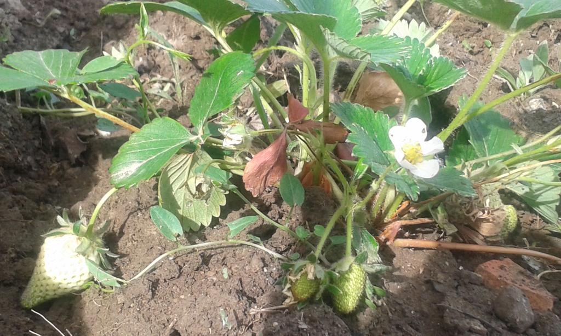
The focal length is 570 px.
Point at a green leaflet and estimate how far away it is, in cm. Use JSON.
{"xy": [423, 72], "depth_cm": 22.6}
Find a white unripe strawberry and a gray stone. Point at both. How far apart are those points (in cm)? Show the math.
White unripe strawberry: pixel (62, 264), depth ≈ 21.6 cm
Gray stone: pixel (514, 309), depth ≈ 22.1 cm
Gap in the image plane ≈ 17.3 cm
Depth gap = 22.1 − 21.6 = 0.5 cm
Distance = √(gap in the image plane² + depth gap²) = √(17.3² + 0.5²) = 17.3 cm
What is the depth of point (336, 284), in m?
0.209
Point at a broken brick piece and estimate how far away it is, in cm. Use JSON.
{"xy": [515, 279], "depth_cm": 24.0}
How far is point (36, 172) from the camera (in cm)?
26.9
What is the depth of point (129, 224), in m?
0.245
